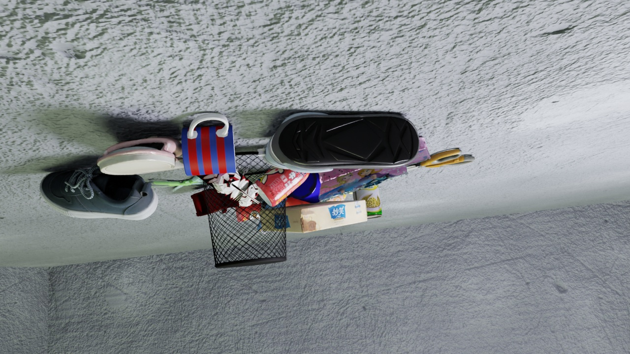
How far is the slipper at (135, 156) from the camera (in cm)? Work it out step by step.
Edge pixels: (96, 163), (181, 151)
True span across the view ~ 13.7 cm
Span in the image = sqrt((181 - 96)**2 + (163 - 151)**2) = 86 px
Focal length ~ 450 px
Depth = focal length * true span / span in the image = 450 * 13.7 / 86 = 71.7 cm
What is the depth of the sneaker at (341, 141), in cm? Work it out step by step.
Edge pixels: (267, 142), (419, 141)
True span across the view ~ 25.9 cm
Span in the image = sqrt((419 - 267)**2 + (142 - 141)**2) = 152 px
Depth = focal length * true span / span in the image = 450 * 25.9 / 152 = 76.7 cm
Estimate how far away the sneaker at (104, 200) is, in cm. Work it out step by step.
Edge pixels: (40, 192), (157, 197)
True span across the view ~ 21.1 cm
Span in the image = sqrt((157 - 40)**2 + (197 - 192)**2) = 117 px
Depth = focal length * true span / span in the image = 450 * 21.1 / 117 = 81.2 cm
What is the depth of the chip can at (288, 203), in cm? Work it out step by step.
Edge pixels: (237, 220), (307, 202)
True span across the view ~ 19.4 cm
Span in the image = sqrt((307 - 237)**2 + (220 - 202)**2) = 72 px
Depth = focal length * true span / span in the image = 450 * 19.4 / 72 = 121.2 cm
